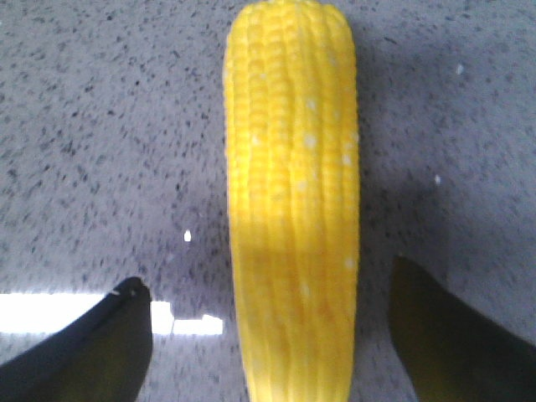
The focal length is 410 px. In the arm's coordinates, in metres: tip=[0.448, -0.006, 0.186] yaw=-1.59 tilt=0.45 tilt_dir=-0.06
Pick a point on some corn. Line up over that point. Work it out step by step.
Corn: at (289, 69)
Going straight down, the gripper lands at: (273, 291)
Error right in the image ≈ 0.007 m
Error up in the image ≈ 0.075 m
Image right, in the arm's axes = (cos(yaw), sin(yaw)) = (cos(-1.59), sin(-1.59)) = (-0.019, -1.000)
Image up, in the arm's axes = (-sin(yaw), cos(yaw)) = (1.000, -0.019)
Move = error right · image right + error up · image up = 0.007 · (-0.019, -1.000) + 0.075 · (1.000, -0.019) = (0.075, -0.008) m
Target = tip + move = (0.448, -0.006) + (0.075, -0.008) = (0.523, -0.014) m
Length of the move = √(0.075² + (-0.008)²) = 0.075 m
Lined up to begin with (within 0.02 m)? 0.075 ≥ 0.02, so no
